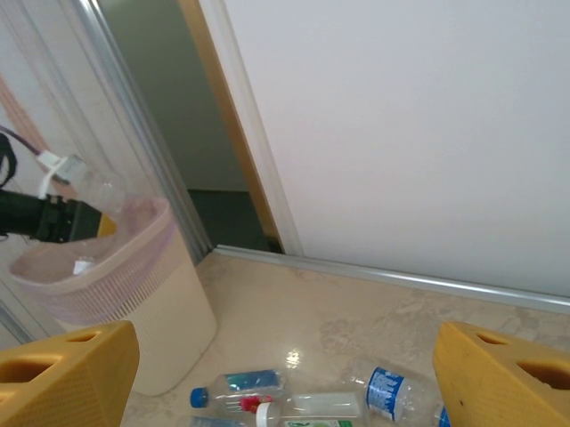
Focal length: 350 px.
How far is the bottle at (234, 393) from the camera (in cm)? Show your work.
Actual size ≈ 15.5 cm
Opposite edges: (189, 399), (283, 388)
Size in the image = √((283 - 189)² + (399 - 388)²) = 95 px
Depth = focal length × actual size / size in the image = 350 × 15.5 / 95 = 57.1 cm
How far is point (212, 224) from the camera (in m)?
2.879
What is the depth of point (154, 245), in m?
0.563
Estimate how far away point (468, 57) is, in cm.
52.3
